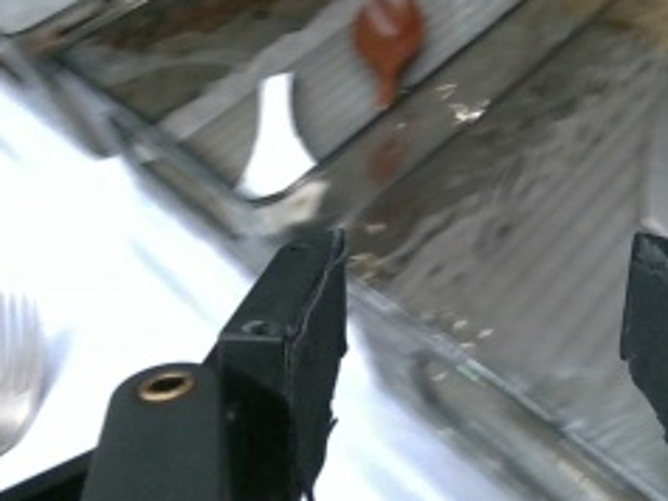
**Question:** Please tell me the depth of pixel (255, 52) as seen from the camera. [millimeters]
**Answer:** ~346 millimetres

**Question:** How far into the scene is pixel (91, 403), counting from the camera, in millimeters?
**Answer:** ~253 millimetres

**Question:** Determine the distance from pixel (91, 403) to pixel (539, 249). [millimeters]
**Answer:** ~186 millimetres

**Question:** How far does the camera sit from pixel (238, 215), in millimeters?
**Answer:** ~207 millimetres

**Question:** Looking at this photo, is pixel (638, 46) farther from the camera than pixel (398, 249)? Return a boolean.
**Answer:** true

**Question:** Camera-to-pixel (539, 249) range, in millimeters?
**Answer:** ~241 millimetres

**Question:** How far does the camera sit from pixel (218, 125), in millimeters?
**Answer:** ~342 millimetres

